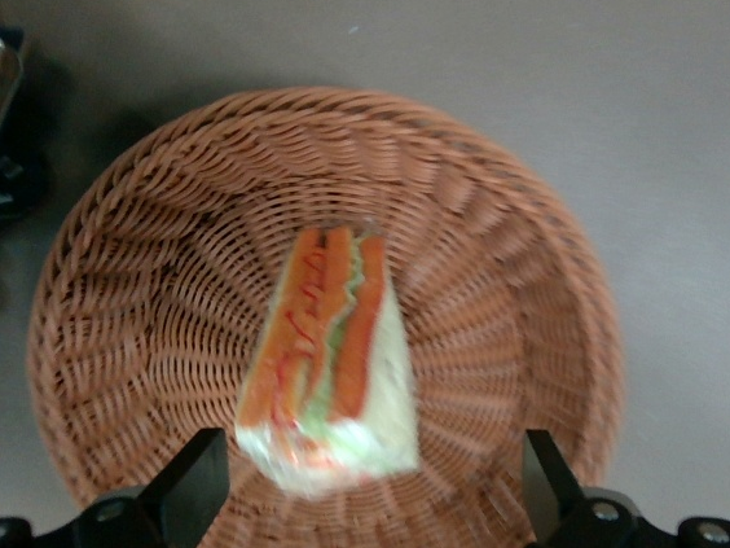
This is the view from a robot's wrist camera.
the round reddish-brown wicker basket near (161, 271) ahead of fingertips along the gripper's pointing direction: 4.8in.
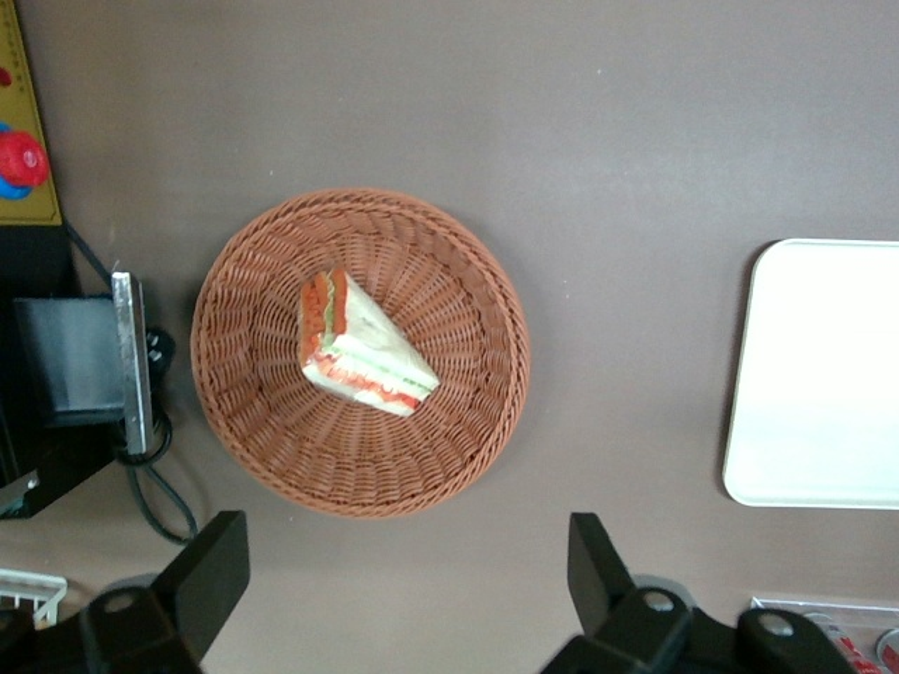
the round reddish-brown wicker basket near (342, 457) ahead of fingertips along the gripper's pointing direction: 14.1in.
